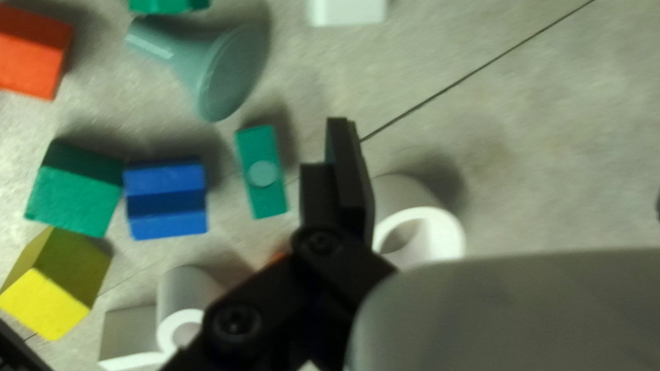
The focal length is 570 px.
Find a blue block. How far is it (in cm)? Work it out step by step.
Pixel: (165, 184)
Opposite edges: (126, 202), (205, 194)
Size in pixels = √((205 − 126)² + (202 − 194)²) = 79 px
Physical size ≈ 4.0 cm
Depth = focal length × physical size ÷ size in pixels = 570 × 4.0 ÷ 79 = 28.9 cm
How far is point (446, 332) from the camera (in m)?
0.07
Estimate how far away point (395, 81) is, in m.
0.33
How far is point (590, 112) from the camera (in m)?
0.36
